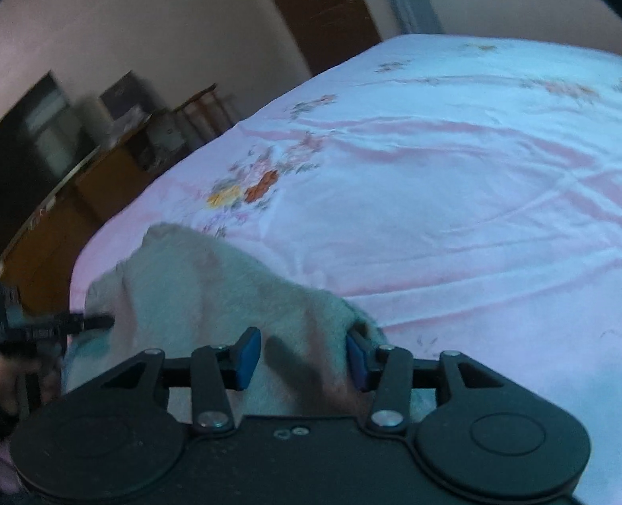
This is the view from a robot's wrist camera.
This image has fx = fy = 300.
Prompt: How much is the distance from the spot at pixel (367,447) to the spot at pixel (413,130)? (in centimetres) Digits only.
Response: 37.1

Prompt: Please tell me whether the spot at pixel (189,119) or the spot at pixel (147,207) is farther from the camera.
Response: spot at pixel (189,119)

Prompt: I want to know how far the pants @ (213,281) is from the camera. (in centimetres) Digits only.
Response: 21.0

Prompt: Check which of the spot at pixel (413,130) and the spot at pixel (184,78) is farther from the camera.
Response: spot at pixel (184,78)

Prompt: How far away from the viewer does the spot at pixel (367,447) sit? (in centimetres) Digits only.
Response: 4.8

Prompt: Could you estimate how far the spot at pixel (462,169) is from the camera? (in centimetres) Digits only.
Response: 24.9

